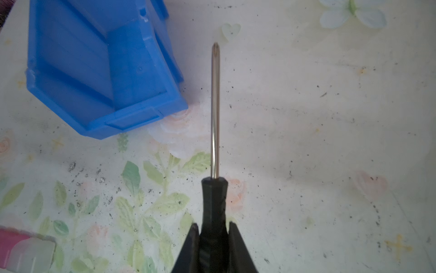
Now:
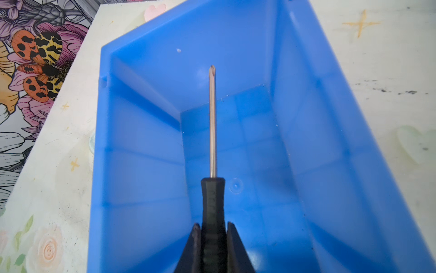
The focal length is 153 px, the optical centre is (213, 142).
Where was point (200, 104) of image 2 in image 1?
[120, 22]
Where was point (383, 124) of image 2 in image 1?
[219, 22]
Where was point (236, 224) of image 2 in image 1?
[142, 89]
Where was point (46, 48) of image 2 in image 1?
out of view
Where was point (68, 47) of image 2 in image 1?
out of view
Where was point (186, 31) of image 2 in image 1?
out of view
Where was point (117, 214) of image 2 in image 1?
[45, 38]
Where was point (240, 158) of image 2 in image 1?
[145, 52]
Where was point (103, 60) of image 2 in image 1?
out of view
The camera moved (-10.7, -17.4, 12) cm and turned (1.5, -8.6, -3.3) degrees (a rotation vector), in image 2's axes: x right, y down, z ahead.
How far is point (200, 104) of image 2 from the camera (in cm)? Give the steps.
In image 1: (120, 22)
Lens distortion: small, but non-square pixels can throw off triangulation
Depth ≈ 21.3 cm
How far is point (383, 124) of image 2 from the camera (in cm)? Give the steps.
In image 1: (219, 22)
Lens distortion: small, but non-square pixels can throw off triangulation
Depth ≈ 15.1 cm
